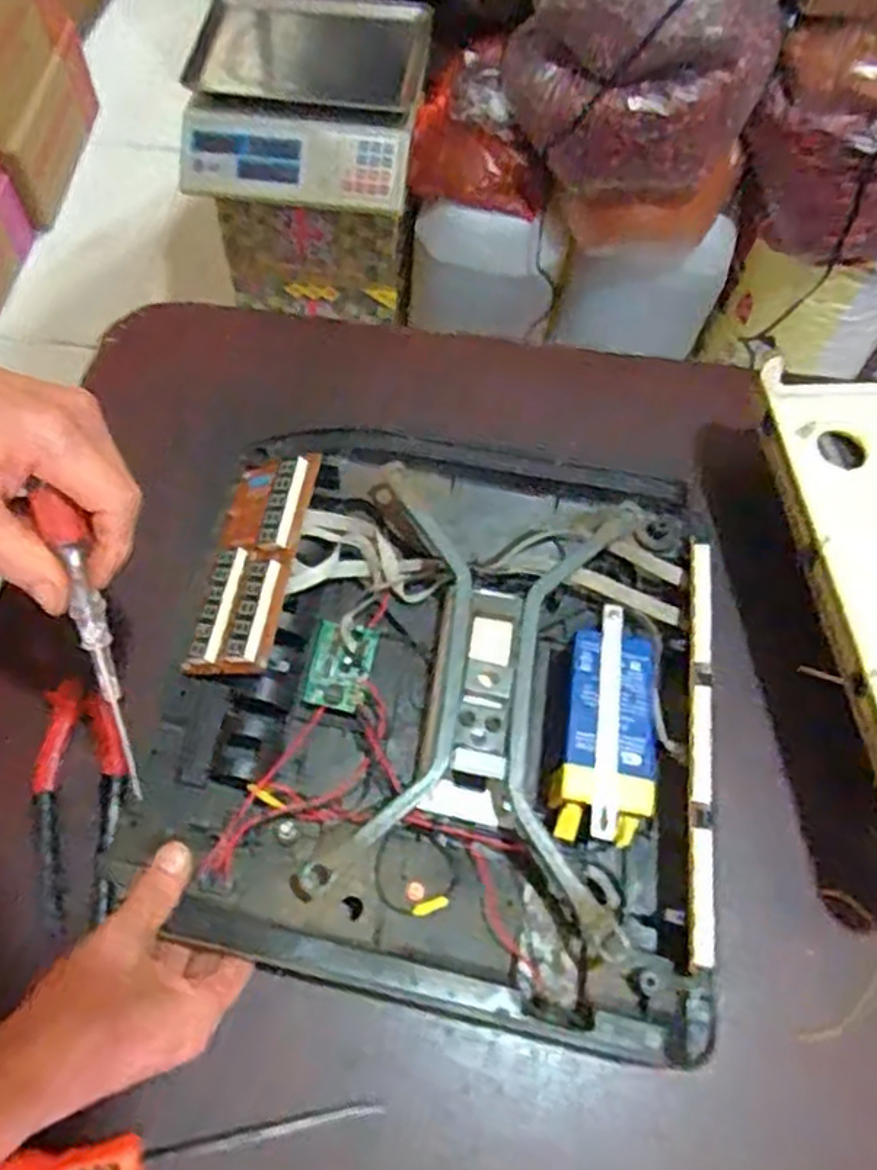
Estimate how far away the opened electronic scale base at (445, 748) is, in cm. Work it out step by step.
Endpoints: (417, 439), (421, 1011)
Actual size ~ 34.7 cm
Size in pixels = sqrt((421 - 417)**2 + (1011 - 439)**2) = 572 px
Focal length ~ 850 px
Depth = focal length * actual size / size in pixels = 850 * 34.7 / 572 = 51.6 cm
